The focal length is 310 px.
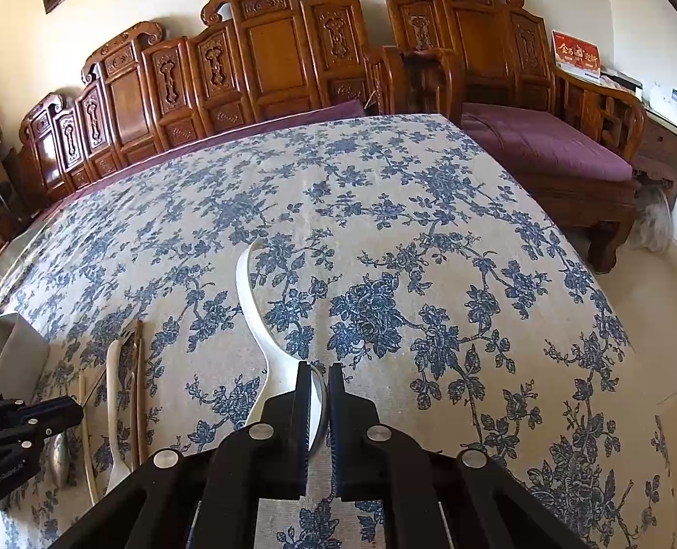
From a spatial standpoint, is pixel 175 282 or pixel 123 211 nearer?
pixel 175 282

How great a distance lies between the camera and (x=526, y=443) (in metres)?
0.119

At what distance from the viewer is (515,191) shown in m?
0.287

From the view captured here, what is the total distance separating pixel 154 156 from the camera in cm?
106.5

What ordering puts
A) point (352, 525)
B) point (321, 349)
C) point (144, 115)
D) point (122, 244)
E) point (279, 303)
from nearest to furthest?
point (352, 525)
point (321, 349)
point (279, 303)
point (122, 244)
point (144, 115)

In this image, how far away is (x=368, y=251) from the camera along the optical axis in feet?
0.789

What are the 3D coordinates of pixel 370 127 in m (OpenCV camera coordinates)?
(0.057, -0.248, 0.471)

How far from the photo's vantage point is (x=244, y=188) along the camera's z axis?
14.18 inches

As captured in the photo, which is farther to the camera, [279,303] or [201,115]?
[201,115]

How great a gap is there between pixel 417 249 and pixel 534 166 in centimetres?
58.5

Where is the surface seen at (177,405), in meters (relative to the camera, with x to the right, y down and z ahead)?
(-0.101, 0.082, 0.160)

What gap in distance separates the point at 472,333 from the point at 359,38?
3.843 feet

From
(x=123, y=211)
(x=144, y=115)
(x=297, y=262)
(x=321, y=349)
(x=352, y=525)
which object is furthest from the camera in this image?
(x=144, y=115)

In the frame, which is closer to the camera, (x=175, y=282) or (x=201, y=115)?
(x=175, y=282)

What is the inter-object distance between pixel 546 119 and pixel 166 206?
116.6 cm

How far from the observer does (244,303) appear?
208mm

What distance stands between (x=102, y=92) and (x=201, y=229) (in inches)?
55.68

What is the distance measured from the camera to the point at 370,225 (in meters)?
0.265

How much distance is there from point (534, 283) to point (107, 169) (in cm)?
166.8

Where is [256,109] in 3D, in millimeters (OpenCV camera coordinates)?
(-307, -652, 1041)

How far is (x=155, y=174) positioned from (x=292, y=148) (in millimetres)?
295

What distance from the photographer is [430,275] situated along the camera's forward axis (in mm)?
213

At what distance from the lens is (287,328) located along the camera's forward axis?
7.71 inches
